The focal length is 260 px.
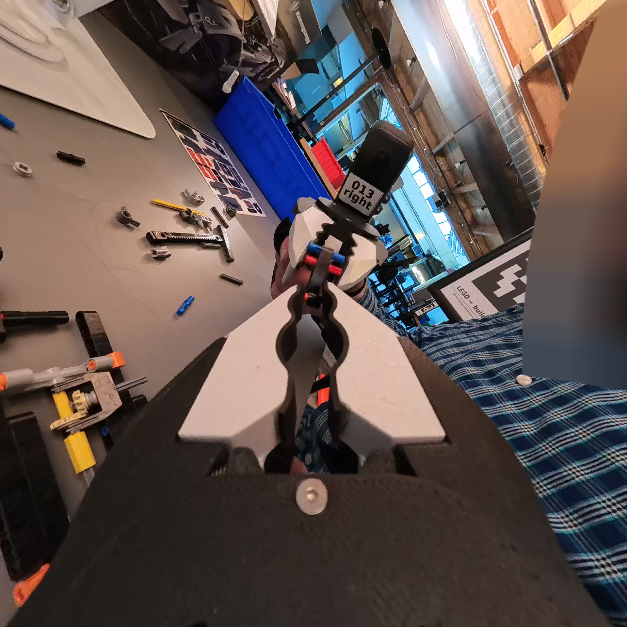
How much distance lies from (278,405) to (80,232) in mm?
200

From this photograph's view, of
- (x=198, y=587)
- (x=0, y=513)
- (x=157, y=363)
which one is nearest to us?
(x=198, y=587)

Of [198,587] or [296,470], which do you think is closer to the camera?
[198,587]

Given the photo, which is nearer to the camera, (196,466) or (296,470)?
(196,466)

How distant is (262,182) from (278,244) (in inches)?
12.96

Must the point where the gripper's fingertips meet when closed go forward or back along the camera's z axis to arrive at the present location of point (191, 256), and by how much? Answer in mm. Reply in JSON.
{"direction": "forward", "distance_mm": 113}

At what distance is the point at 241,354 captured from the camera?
8.7 cm

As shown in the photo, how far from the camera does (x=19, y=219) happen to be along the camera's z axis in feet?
0.496

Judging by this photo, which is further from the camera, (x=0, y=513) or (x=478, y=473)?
(x=0, y=513)

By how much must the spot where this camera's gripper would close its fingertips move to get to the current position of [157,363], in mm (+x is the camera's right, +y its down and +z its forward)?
(-107, 49, 27)

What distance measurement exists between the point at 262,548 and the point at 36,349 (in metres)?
0.156

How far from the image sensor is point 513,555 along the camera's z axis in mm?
42

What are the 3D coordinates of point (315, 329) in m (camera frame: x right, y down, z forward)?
(0.003, 0.027, 0.449)

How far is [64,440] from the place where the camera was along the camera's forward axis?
118 mm

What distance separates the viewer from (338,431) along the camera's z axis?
7.7 cm

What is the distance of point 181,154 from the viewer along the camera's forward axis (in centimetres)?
35.4

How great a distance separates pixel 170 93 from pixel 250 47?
0.188 meters

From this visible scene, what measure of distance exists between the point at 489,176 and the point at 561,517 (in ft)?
15.148

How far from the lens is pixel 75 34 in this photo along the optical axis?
276 millimetres

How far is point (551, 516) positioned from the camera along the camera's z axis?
0.158m

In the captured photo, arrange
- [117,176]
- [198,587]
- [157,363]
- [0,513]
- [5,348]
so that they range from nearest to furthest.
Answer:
1. [198,587]
2. [0,513]
3. [5,348]
4. [157,363]
5. [117,176]

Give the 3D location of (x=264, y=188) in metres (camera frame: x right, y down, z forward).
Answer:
(-0.106, -0.270, 0.567)

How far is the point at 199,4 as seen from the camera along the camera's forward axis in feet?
1.281

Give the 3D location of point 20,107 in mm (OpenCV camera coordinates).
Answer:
(-207, -145, 186)

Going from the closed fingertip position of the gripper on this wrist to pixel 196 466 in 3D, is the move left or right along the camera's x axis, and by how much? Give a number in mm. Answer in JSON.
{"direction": "left", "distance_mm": 26}

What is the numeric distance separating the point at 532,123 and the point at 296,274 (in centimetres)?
427.3

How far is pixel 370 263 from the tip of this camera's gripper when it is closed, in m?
0.068
